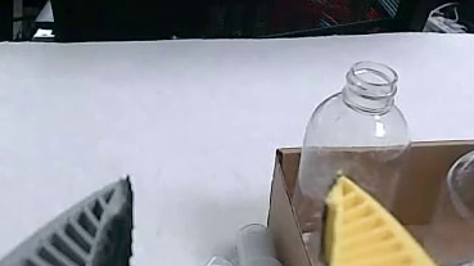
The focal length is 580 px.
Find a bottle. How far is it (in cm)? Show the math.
Location: (355, 140)
Edges: (305, 140), (404, 160)
Apparent span = √((404 − 305)² + (160 − 140)²) = 101 px
Real span ≈ 4.7 cm
Depth = focal length × real span ÷ apparent span = 580 × 4.7 ÷ 101 = 27.0 cm
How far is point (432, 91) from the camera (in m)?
0.500
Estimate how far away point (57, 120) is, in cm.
45.3
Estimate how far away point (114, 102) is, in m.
0.472
